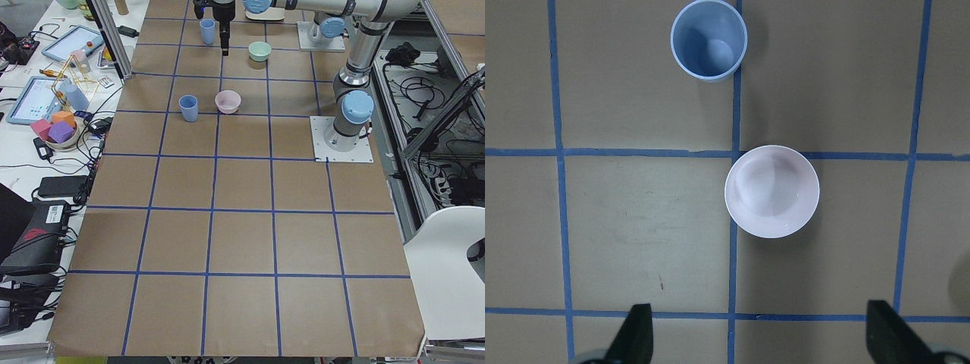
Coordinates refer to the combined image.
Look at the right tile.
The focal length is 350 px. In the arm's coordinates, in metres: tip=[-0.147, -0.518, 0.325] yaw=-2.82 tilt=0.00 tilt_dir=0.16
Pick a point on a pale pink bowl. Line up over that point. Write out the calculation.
Pale pink bowl: at (771, 191)
Where the gripper would land: (740, 198)
Offset right in the image ≈ 0.043 m
Offset up in the image ≈ 0.009 m
Image right, in the arm's axes = (cos(yaw), sin(yaw)) = (cos(-2.82), sin(-2.82)) = (-0.949, -0.316)
Image up, in the arm's axes = (-sin(yaw), cos(yaw)) = (0.316, -0.949)
Move = offset right × image right + offset up × image up = 0.043 × (-0.949, -0.316) + 0.009 × (0.316, -0.949) = (-0.038, -0.022) m
Target = tip + move = (-0.147, -0.518) + (-0.038, -0.022) = (-0.185, -0.540) m
Distance to move = √((-0.038)² + (-0.022)²) = 0.044 m
Lined up before moving (within 0.02 m)? 0.044 ≥ 0.02, so no
